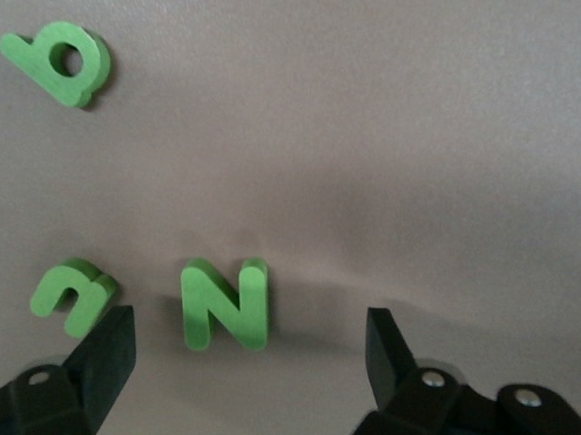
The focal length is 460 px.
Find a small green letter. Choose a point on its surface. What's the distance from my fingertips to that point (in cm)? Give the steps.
Where the fingertips would meet: pixel (249, 338), depth ~ 16.4 cm
Small green letter: pixel (208, 296), depth ~ 15.8 cm
Ahead = object depth - fingertip depth = 15.8 - 16.4 = -0.6 cm
Right of the fingertips ~ -1.4 cm
Down from the fingertips ~ -1.7 cm
Total distance = sqrt(ahead**2 + right**2 + down**2) = sqrt((-0.6)**2 + (-1.4)**2 + (-1.7)**2) = 2.3 cm
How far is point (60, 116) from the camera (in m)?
0.159
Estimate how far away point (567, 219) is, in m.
0.155
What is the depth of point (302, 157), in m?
0.157
